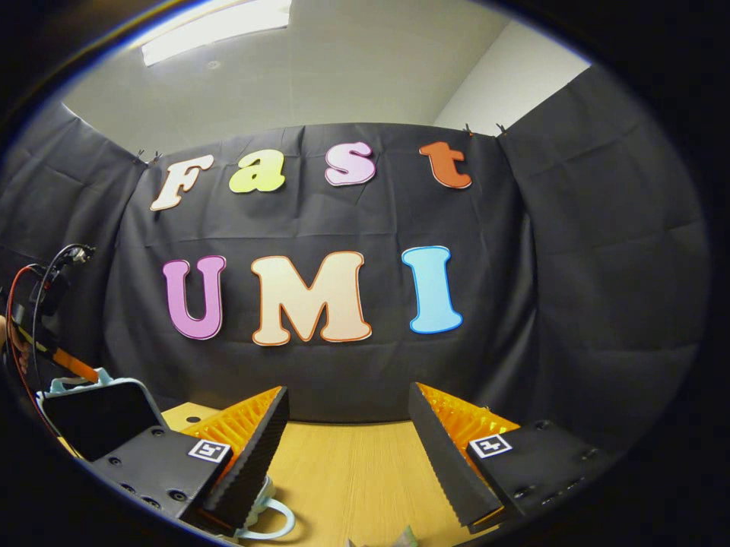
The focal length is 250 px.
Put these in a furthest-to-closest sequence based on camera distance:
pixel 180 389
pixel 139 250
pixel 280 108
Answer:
pixel 280 108
pixel 139 250
pixel 180 389

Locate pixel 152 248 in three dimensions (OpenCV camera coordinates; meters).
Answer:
(-0.847, -0.122, 0.699)

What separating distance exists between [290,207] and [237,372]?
2.170 feet

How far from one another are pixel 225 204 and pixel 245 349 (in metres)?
0.597

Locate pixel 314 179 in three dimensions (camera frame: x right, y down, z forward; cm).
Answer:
(-18.3, -39.8, 83.4)

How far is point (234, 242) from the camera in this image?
74.0 cm

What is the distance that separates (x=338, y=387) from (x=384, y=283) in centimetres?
40.1

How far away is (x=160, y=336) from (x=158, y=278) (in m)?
0.252

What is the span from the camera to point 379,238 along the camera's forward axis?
802 millimetres

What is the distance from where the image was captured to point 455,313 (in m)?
0.758

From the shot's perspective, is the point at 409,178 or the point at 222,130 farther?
the point at 222,130

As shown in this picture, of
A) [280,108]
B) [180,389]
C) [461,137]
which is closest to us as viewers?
[180,389]

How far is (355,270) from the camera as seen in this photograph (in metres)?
0.768

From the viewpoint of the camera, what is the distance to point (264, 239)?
0.754 m

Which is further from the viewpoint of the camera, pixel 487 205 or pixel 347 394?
pixel 487 205

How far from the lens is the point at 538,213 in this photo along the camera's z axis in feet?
2.614

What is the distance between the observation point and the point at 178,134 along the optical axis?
1540 mm

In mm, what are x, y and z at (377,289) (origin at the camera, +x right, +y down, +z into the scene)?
(40, 58, 763)

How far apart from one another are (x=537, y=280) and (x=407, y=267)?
0.567 meters

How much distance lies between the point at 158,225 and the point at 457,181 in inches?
49.24

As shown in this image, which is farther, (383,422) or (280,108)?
(280,108)

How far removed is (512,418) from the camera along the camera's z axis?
711 millimetres

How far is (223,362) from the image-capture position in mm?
646
